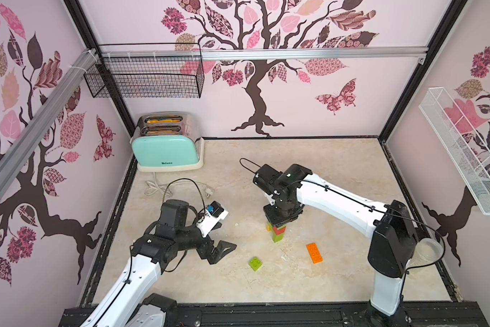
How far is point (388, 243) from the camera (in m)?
0.455
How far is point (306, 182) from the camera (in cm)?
58.3
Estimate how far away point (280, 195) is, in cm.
61.5
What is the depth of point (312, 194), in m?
0.564
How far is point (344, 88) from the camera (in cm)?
108.6
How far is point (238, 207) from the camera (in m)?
1.011
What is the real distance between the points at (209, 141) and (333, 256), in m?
0.718
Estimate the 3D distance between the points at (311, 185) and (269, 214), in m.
0.215
